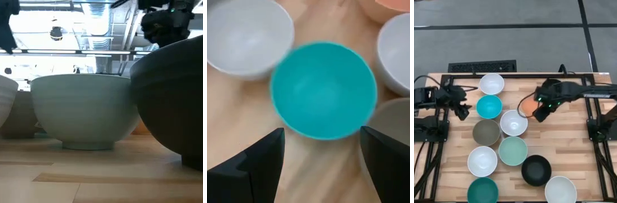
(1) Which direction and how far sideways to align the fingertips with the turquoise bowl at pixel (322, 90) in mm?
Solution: 21 mm to the right, more or less.
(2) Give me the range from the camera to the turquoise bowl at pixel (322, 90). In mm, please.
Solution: That's 322 mm.
